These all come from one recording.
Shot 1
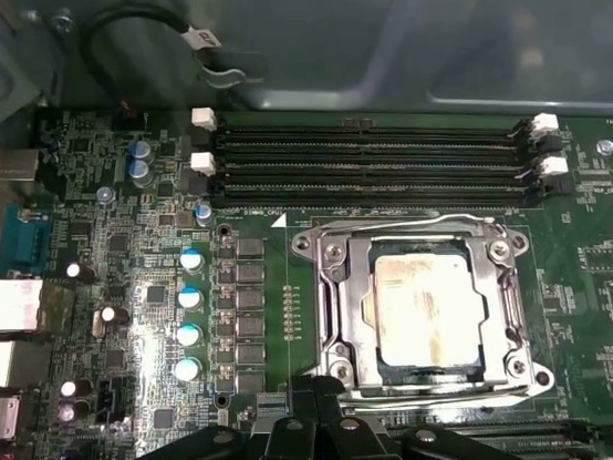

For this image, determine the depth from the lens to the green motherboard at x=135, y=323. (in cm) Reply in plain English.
16.7 centimetres, roughly.
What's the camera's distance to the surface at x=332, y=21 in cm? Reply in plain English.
About 15.5 centimetres.
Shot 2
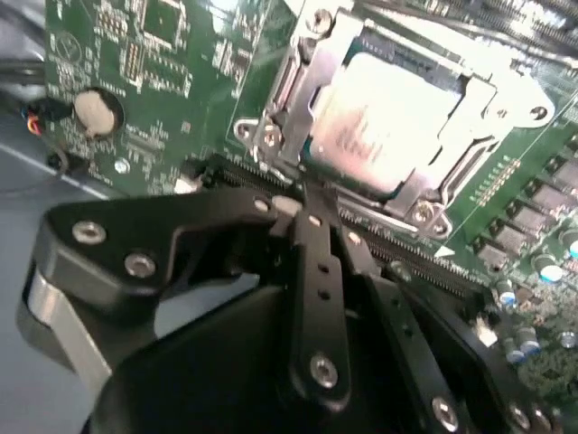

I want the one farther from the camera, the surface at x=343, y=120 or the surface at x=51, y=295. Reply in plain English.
Probably the surface at x=343, y=120.
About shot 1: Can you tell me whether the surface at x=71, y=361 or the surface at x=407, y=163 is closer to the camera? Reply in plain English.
The surface at x=71, y=361 is closest.
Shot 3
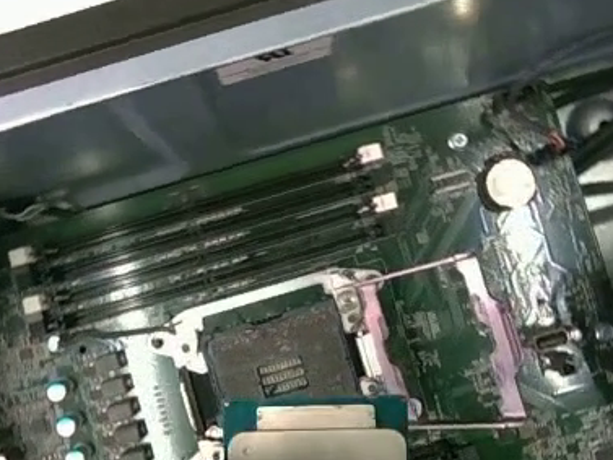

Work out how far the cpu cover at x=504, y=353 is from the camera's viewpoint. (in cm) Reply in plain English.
I'd estimate 27.2 centimetres.
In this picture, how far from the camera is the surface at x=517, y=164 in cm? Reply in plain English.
27.3 centimetres.
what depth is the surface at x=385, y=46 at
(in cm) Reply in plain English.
18.3 centimetres or so.
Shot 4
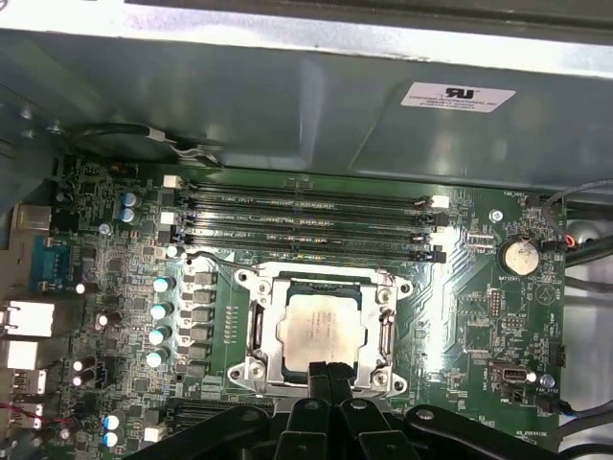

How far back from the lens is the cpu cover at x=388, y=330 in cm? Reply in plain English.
Close to 21.3 centimetres.
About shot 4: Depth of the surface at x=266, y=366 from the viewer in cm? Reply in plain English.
Close to 21.3 centimetres.
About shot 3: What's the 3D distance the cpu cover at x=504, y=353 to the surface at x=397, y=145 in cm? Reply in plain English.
Straight line: 9.8 centimetres.
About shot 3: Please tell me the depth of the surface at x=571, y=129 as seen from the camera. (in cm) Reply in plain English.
Approximately 29.6 centimetres.
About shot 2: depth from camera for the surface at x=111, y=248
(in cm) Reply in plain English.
The depth is 7.0 centimetres.
